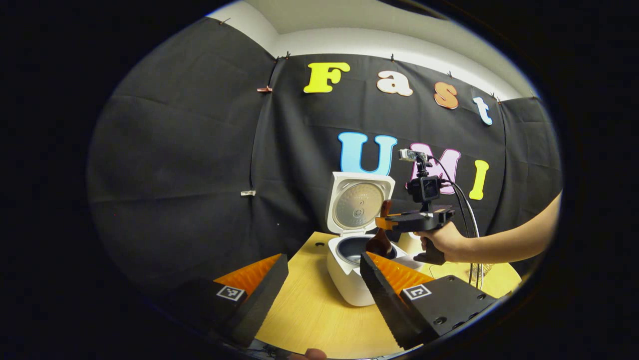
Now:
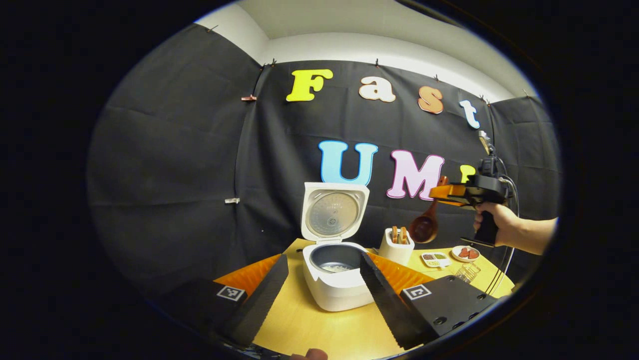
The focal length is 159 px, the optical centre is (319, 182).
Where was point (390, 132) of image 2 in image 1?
[408, 125]
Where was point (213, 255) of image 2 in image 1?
[227, 250]
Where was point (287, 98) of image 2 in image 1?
[305, 89]
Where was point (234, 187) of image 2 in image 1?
[250, 179]
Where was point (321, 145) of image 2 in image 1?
[341, 136]
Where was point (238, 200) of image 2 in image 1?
[254, 192]
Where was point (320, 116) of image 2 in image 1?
[339, 107]
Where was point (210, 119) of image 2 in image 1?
[226, 109]
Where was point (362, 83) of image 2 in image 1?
[379, 77]
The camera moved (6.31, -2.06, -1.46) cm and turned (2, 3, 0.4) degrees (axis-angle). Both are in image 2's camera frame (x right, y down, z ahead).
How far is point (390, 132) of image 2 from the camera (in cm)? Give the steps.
Same point in image 1: (408, 125)
Lens distortion: too large to triangulate
Depth by eye ~ 81.1 cm
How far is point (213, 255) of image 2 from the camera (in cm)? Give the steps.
Same point in image 1: (227, 250)
Lens distortion: too large to triangulate
Depth by eye ~ 68.9 cm
